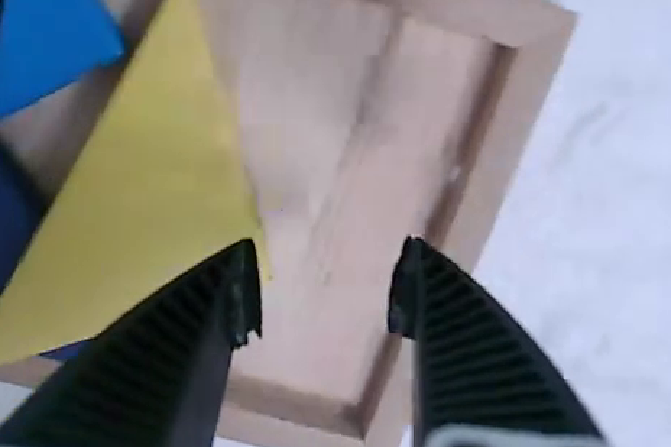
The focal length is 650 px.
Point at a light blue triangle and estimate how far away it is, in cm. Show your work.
Position in the image: (57, 26)
Edge pixels: (1, 8), (117, 26)
Apparent size = √((117 − 1)² + (26 − 8)²) = 117 px
Real size ≈ 2.3 cm
Depth = focal length × real size / apparent size = 650 × 2.3 / 117 = 12.8 cm
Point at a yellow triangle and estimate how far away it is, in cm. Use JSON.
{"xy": [156, 196], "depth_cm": 14.7}
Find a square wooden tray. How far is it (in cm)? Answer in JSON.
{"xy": [388, 77], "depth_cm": 14.4}
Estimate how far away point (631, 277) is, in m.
0.160
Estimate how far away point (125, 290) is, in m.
0.154
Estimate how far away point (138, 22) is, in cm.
14.0
